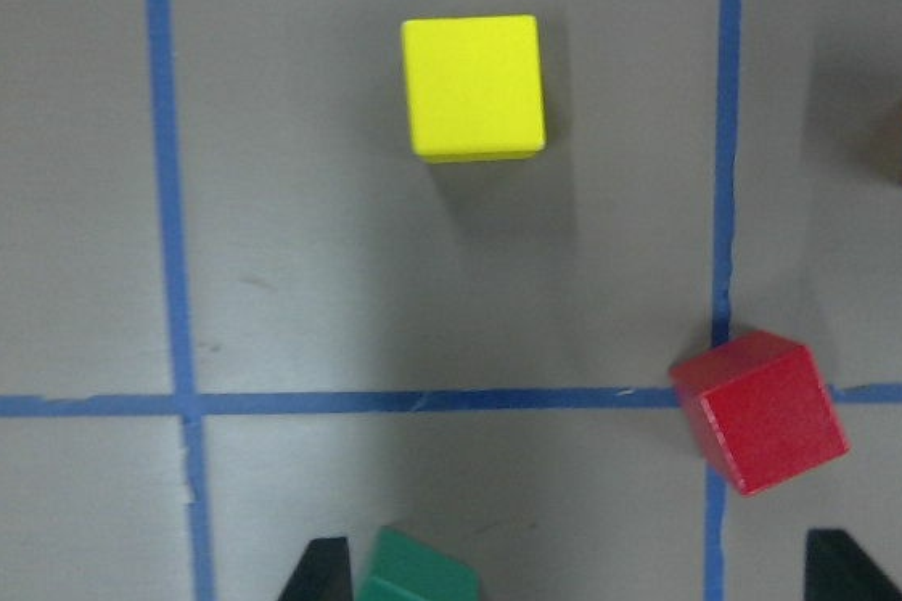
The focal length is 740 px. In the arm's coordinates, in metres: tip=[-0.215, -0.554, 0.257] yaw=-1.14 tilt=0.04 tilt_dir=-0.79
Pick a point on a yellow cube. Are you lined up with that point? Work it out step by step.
Yellow cube: pixel (471, 68)
Spot straight below the gripper: (518, 348)
Offset right in the picture ~ -0.021 m
Offset up in the picture ~ 0.135 m
Picture right, in the arm's axes = (cos(yaw), sin(yaw)) = (cos(-1.14), sin(-1.14)) = (0.418, -0.909)
Picture up, in the arm's axes = (-sin(yaw), cos(yaw)) = (0.909, 0.418)
Move = offset right * picture right + offset up * picture up = -0.021 * (0.418, -0.909) + 0.135 * (0.909, 0.418) = (0.114, 0.076) m
Goal = tip + move = (-0.215, -0.554) + (0.114, 0.076) = (-0.101, -0.478) m
Length of the move = sqrt(0.114**2 + 0.076**2) = 0.137 m
Lined up (within 0.02 m)? 0.137 >= 0.02, so no
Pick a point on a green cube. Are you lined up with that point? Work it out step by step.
Green cube: pixel (418, 595)
Spot straight below the gripper: (518, 348)
Offset right in the picture ~ -0.052 m
Offset up in the picture ~ -0.107 m
Picture right, in the arm's axes = (cos(yaw), sin(yaw)) = (cos(-1.14), sin(-1.14)) = (0.418, -0.909)
Picture up, in the arm's axes = (-sin(yaw), cos(yaw)) = (0.909, 0.418)
Move = offset right * picture right + offset up * picture up = -0.052 * (0.418, -0.909) + (-0.107) * (0.909, 0.418) = (-0.119, 0.003) m
Goal = tip + move = (-0.215, -0.554) + (-0.119, 0.003) = (-0.334, -0.551) m
Length of the move = sqrt((-0.119)**2 + 0.003**2) = 0.119 m
Lined up (within 0.02 m)? 0.119 >= 0.02, so no
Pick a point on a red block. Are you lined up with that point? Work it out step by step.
Red block: pixel (754, 397)
Spot straight below the gripper: (518, 348)
Offset right in the picture ~ 0.101 m
Offset up in the picture ~ -0.010 m
Picture right, in the arm's axes = (cos(yaw), sin(yaw)) = (cos(-1.14), sin(-1.14)) = (0.418, -0.909)
Picture up, in the arm's axes = (-sin(yaw), cos(yaw)) = (0.909, 0.418)
Move = offset right * picture right + offset up * picture up = 0.101 * (0.418, -0.909) + (-0.010) * (0.909, 0.418) = (0.033, -0.096) m
Goal = tip + move = (-0.215, -0.554) + (0.033, -0.096) = (-0.182, -0.650) m
Length of the move = sqrt(0.033**2 + (-0.096)**2) = 0.102 m
Lined up (within 0.02 m)? 0.102 >= 0.02, so no
